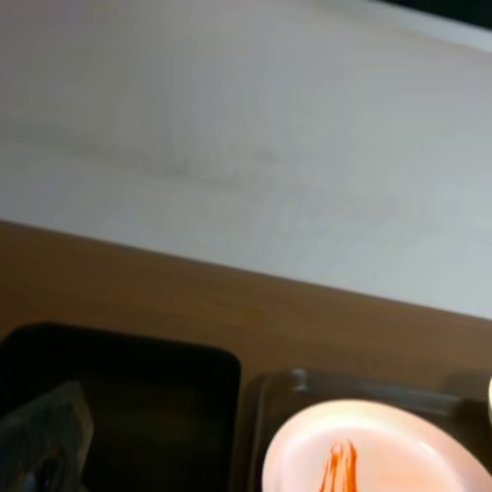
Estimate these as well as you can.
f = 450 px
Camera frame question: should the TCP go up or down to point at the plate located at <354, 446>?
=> Down
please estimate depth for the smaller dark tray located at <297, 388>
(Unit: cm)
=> About 43.0 cm
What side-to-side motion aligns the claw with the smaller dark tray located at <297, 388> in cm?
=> 1.4 cm left
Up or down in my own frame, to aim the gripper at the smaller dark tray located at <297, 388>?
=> Down
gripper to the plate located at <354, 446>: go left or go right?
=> Right
